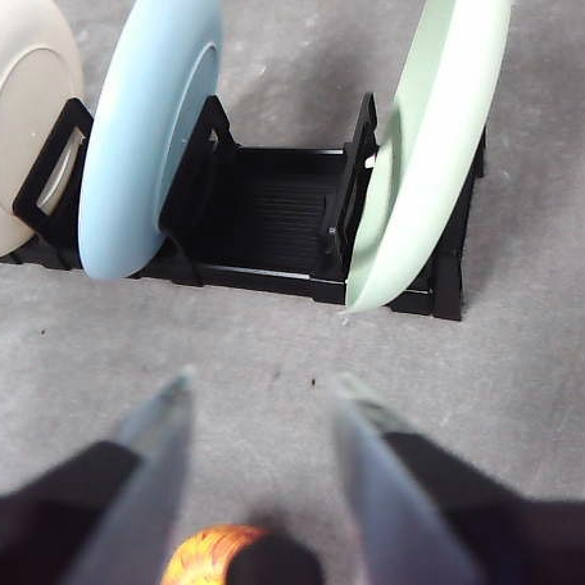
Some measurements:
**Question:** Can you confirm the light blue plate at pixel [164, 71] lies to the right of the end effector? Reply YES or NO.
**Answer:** NO

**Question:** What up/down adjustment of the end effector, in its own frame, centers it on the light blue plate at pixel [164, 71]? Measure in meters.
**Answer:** 0.063 up

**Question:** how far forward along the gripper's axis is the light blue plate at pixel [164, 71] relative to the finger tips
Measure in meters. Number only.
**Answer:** 0.182

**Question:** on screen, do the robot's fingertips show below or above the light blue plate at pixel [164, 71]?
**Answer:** below

